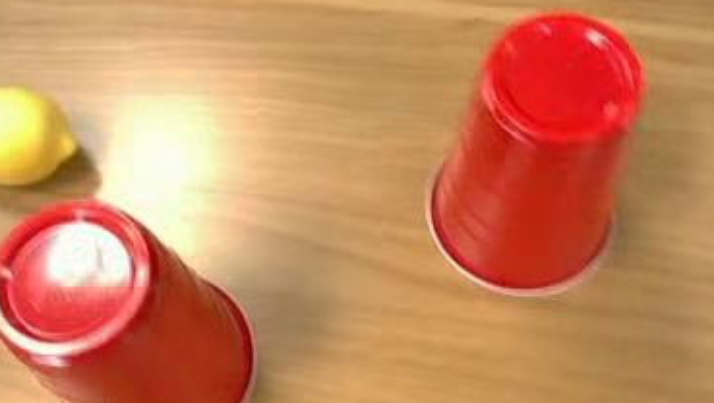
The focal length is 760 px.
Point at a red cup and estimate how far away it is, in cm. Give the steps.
Location: (134, 340)
Endpoints: (53, 392), (182, 263)
Size in the image = √((182 − 53)² + (392 − 263)²) = 182 px
Physical size ≈ 6.7 cm
Depth = focal length × physical size / size in the image = 760 × 6.7 / 182 = 28.0 cm
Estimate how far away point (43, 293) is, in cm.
26.6
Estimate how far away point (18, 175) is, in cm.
39.3
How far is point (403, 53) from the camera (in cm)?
43.8
